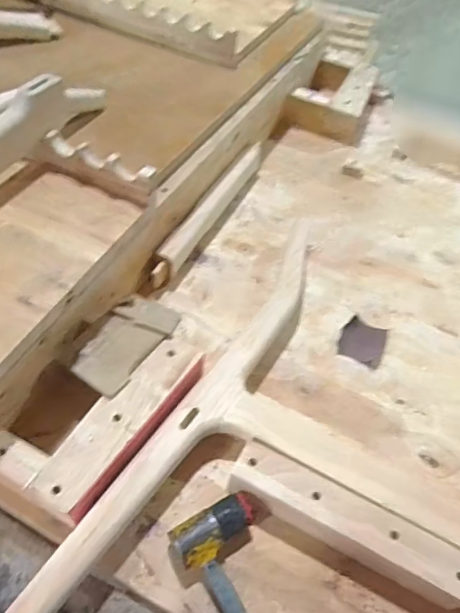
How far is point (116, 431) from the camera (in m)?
0.57
